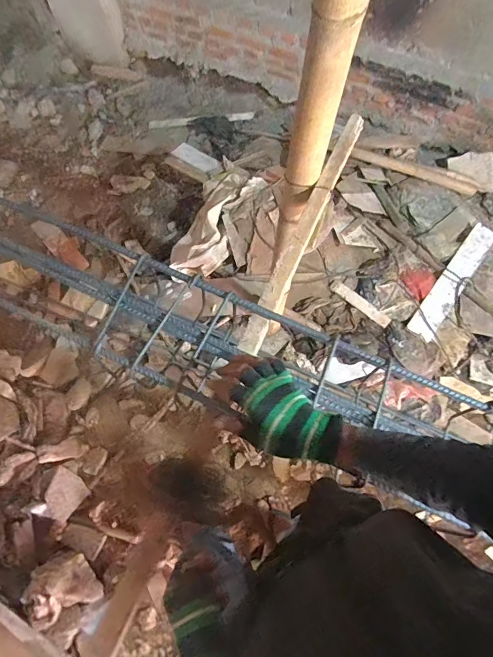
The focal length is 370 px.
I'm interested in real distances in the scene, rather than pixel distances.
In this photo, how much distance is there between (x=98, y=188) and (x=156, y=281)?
25.46 inches

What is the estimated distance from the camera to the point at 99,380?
1540 millimetres

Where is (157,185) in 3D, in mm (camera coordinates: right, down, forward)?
(-461, -740, 1930)

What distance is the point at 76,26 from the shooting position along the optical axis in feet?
6.902

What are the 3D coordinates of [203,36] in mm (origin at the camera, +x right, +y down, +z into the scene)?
(-226, -1518, 1946)

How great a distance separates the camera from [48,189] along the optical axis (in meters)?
1.870

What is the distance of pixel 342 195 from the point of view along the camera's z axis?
1.610 meters

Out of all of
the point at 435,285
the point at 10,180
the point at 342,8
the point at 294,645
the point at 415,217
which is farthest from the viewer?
the point at 10,180

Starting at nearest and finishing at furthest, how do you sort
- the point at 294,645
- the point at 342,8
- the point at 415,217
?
the point at 294,645, the point at 342,8, the point at 415,217

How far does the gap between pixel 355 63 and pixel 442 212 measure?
0.825 metres

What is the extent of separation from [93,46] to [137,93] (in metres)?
0.328

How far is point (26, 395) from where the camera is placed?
1.498 m

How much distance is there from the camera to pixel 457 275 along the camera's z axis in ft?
4.929

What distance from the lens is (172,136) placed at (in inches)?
82.26

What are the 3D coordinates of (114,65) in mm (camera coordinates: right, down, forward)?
(-772, -1536, 2185)

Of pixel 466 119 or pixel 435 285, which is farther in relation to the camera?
pixel 466 119

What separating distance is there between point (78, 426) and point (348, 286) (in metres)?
1.204

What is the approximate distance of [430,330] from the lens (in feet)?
4.725

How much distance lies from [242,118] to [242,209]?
29.78 inches

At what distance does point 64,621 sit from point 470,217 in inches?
87.82

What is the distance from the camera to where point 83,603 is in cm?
117.3

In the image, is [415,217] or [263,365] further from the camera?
[415,217]

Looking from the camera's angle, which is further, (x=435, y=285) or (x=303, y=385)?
(x=435, y=285)
